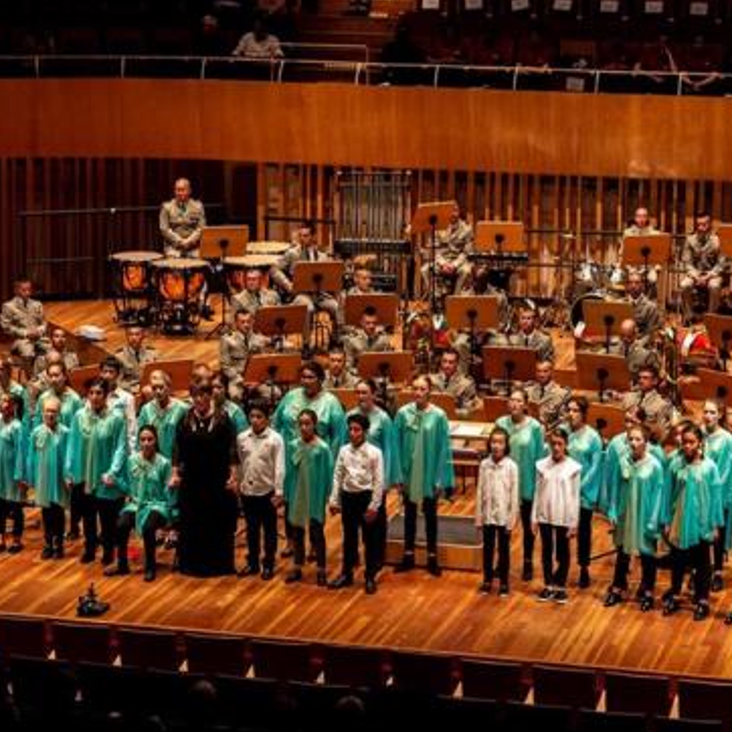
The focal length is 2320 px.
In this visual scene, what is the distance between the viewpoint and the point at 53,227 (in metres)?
21.1

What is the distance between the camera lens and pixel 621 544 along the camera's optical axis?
13364mm

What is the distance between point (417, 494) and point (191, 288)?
5152 millimetres

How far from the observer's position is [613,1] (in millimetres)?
20674

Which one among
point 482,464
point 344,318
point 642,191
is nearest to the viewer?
point 482,464

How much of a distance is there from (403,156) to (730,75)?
3.00 metres

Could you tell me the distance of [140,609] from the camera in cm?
1351

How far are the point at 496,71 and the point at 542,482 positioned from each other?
7.26m

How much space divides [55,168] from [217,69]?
1744 millimetres

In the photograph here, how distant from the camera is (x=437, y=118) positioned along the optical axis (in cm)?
2008

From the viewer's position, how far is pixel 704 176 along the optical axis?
1948 cm

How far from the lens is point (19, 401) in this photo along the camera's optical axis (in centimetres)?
1454

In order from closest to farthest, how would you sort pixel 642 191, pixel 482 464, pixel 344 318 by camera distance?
pixel 482 464, pixel 344 318, pixel 642 191

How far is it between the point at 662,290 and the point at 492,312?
3.46 m

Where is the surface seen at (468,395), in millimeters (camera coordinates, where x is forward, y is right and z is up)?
(15451, 678, -195)

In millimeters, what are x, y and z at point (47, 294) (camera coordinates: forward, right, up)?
(20893, -2850, 644)

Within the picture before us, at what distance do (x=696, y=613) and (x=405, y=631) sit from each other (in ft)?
5.50

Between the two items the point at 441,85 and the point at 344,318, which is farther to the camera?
the point at 441,85

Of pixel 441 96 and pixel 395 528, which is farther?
pixel 441 96

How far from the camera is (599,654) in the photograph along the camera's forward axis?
41.7 feet

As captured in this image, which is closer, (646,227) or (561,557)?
(561,557)

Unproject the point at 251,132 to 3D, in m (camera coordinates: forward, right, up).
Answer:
(20.68, -1.02, 2.08)

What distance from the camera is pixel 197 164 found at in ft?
70.2
